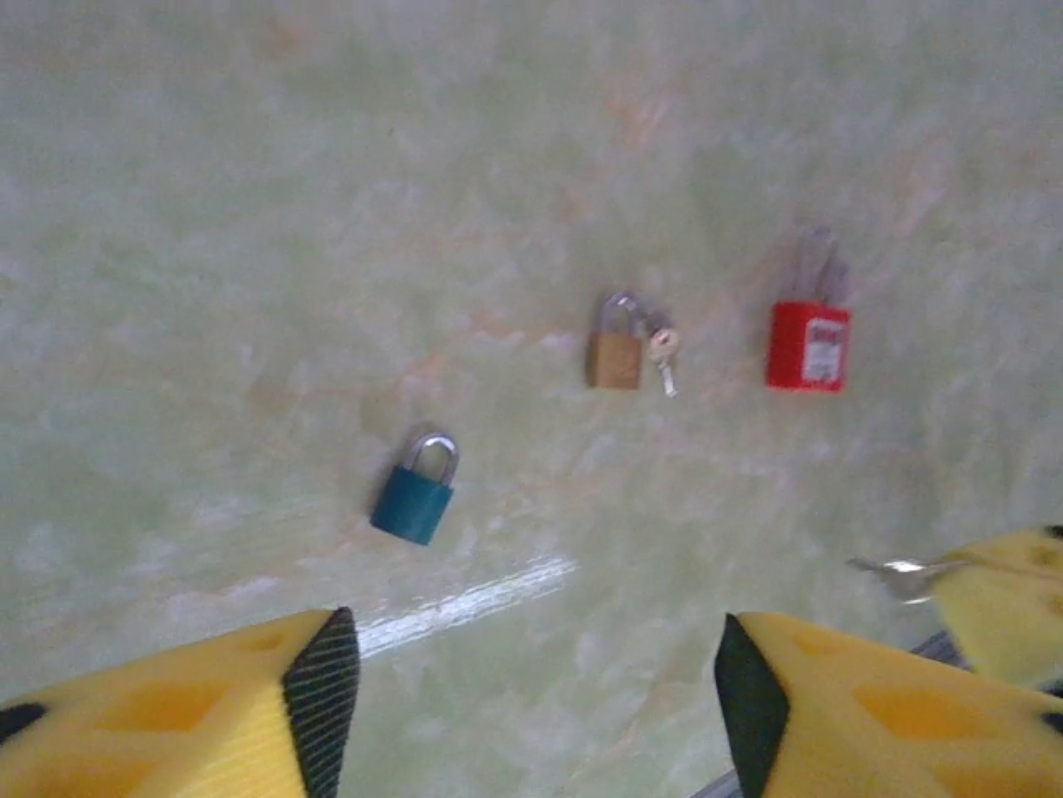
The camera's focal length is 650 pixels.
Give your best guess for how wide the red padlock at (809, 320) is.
Best guess: 4.0cm.
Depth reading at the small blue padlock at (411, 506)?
Around 24.4cm.
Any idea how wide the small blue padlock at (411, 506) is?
Close to 2.4cm.
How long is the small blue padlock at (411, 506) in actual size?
4.2cm end to end.
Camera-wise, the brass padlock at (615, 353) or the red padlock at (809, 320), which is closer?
That would be the brass padlock.
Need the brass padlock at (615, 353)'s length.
It comes to about 4.2cm.
